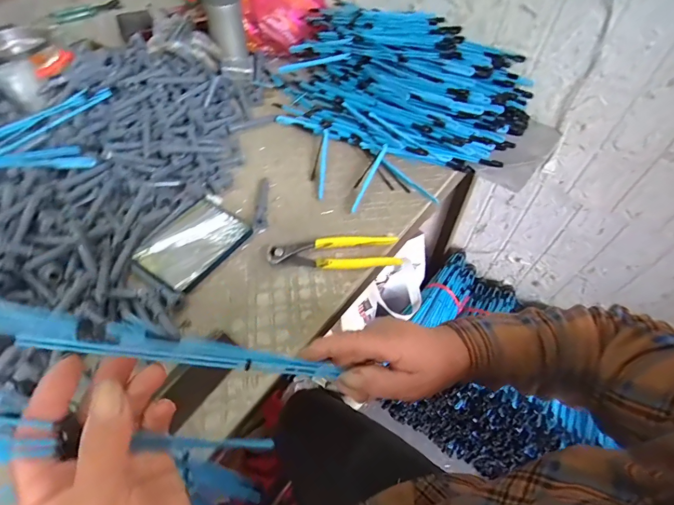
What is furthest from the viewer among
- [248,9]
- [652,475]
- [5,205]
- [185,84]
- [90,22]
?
[90,22]

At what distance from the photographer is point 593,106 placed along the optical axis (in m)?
0.584

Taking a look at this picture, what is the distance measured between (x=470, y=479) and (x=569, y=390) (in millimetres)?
220

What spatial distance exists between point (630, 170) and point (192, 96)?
2.410 feet

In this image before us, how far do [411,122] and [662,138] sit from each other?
0.369m

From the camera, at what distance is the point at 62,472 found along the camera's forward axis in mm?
192

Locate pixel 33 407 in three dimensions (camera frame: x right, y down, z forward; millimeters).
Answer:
(-159, 82, 196)

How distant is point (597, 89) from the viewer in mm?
566

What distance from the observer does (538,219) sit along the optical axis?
2.572 ft

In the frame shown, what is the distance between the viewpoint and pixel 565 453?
0.267 metres

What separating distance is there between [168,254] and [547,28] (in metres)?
0.646

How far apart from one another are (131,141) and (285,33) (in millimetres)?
385

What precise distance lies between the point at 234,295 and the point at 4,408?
10.16 inches

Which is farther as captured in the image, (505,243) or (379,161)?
(505,243)

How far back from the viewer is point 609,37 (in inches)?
20.97

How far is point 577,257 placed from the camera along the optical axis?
767 mm

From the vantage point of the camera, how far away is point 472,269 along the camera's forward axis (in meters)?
0.980

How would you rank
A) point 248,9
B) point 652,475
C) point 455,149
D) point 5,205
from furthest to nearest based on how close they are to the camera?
1. point 248,9
2. point 455,149
3. point 5,205
4. point 652,475

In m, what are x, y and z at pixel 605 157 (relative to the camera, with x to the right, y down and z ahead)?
(0.449, -0.160, 0.625)

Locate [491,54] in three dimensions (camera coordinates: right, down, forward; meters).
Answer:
(0.242, -0.311, 0.584)

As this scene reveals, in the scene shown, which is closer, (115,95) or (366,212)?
(366,212)

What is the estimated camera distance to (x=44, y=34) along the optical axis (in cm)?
77.9

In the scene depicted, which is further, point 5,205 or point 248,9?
point 248,9
